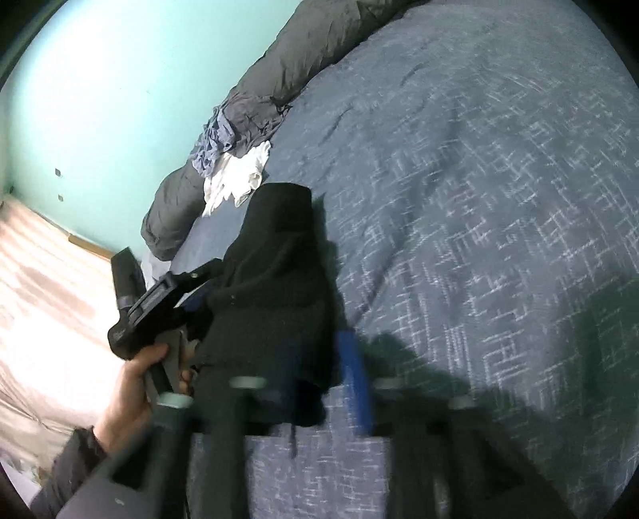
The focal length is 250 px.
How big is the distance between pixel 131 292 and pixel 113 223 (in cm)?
174.3

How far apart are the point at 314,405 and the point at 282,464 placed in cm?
6.2

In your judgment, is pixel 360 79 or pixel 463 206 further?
pixel 360 79

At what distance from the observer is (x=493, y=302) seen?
9.0 centimetres

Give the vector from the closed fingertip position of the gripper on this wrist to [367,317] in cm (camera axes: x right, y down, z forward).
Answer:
(2.7, -1.1, 1.1)

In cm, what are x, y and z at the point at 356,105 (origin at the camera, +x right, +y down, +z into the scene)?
(5.1, -23.1, 27.9)

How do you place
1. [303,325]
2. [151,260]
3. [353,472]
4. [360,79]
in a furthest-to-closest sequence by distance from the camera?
1. [151,260]
2. [360,79]
3. [303,325]
4. [353,472]

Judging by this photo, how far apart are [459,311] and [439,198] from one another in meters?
0.07

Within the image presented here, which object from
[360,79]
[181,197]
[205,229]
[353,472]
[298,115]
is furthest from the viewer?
[181,197]

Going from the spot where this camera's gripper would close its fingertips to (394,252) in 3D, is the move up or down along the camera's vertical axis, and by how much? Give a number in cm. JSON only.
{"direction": "up", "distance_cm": 4.9}

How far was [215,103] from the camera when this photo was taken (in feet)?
2.63

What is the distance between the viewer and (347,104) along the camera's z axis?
304 mm

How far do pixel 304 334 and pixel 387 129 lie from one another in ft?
0.65

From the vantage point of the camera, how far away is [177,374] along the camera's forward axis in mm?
230

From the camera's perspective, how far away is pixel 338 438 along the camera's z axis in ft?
0.39

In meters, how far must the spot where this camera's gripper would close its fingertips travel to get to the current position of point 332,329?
0.03

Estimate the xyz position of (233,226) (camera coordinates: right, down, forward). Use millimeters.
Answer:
(-163, -89, 447)

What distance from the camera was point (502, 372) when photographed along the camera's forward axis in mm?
75

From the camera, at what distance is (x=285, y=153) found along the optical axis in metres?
0.41

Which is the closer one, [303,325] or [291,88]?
[303,325]

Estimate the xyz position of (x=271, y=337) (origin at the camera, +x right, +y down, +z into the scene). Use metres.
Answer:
(-0.030, 0.040, 0.147)

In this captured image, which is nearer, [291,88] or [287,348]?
[287,348]

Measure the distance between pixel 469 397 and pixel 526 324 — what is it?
0.04 m

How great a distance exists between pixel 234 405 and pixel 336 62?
0.74 meters

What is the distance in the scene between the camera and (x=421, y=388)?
100 millimetres

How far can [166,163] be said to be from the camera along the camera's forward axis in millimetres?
1016

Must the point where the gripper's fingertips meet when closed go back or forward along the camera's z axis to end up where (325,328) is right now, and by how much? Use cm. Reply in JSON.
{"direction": "forward", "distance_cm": 2.3}
